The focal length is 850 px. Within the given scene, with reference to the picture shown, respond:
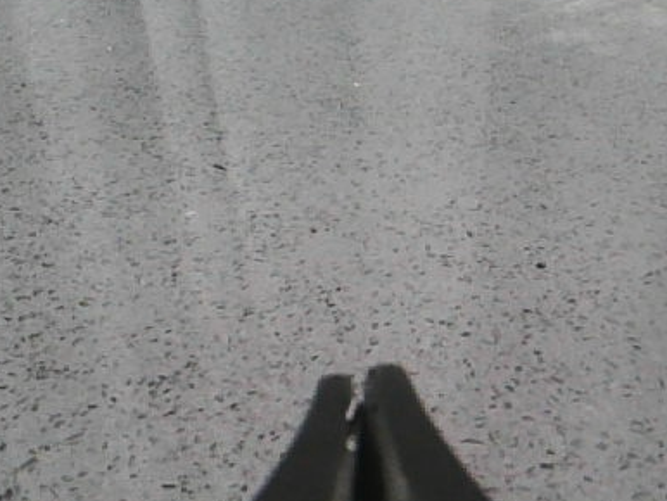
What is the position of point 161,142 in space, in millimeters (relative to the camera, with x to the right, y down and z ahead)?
(-68, -43, 338)

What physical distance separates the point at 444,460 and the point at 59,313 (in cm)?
18.3

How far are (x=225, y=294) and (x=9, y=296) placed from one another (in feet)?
0.205

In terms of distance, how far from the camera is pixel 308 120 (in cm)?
35.8

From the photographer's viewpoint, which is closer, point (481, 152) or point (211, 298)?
point (211, 298)

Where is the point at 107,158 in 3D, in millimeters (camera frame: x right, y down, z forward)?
(-86, -35, 327)

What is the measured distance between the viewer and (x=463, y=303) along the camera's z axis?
0.251 meters

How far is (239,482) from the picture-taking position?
196 mm

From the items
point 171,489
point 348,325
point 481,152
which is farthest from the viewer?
point 481,152

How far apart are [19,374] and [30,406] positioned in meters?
0.013

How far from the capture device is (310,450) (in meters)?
0.092

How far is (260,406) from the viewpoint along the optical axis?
0.216m

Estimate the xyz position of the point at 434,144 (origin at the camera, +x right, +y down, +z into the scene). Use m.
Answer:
(0.040, -0.043, 0.337)

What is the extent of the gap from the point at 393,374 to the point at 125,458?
0.366 feet

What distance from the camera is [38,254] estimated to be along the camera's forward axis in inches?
10.69

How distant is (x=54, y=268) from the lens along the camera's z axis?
10.44 inches

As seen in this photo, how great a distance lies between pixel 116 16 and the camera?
0.469 m

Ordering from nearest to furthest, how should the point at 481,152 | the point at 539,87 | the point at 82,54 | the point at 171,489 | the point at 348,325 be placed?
the point at 171,489 < the point at 348,325 < the point at 481,152 < the point at 539,87 < the point at 82,54

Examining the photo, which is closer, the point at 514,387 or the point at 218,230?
the point at 514,387

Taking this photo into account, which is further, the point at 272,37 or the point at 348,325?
the point at 272,37

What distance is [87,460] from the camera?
202 millimetres

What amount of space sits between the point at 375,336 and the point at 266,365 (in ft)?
0.104

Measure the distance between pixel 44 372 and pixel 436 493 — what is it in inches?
6.63
